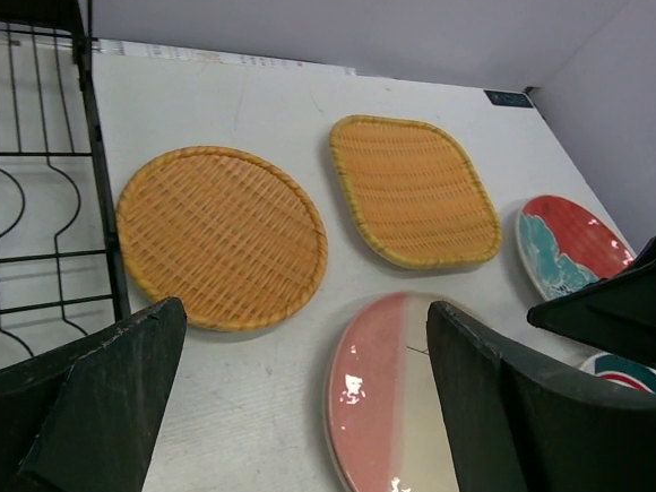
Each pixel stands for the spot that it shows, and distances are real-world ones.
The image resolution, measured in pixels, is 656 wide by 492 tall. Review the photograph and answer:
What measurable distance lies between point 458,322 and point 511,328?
1.332ft

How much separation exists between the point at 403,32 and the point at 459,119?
14.6 centimetres

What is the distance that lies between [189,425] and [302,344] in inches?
4.33

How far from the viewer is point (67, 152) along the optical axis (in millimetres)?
370

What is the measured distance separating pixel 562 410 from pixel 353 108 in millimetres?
535

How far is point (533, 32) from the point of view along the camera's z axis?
0.69 metres

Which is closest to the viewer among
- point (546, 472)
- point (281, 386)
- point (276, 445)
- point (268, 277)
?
point (546, 472)

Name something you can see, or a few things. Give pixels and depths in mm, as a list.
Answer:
- rounded-square woven plate (415, 190): 513 mm
- round orange woven plate (223, 236): 382 mm

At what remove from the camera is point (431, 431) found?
0.36 meters

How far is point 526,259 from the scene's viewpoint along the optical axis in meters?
0.52

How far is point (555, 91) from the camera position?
81.5cm

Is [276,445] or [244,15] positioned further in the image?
[244,15]

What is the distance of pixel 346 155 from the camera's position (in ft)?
1.60

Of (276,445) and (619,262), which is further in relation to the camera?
(619,262)

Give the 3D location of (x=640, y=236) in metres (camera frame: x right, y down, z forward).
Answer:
(0.499, -0.014, 0.711)

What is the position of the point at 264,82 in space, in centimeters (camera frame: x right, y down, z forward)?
(-7.4, -19.0, 51.8)

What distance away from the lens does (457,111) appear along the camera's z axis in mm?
664

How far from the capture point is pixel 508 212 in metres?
0.59
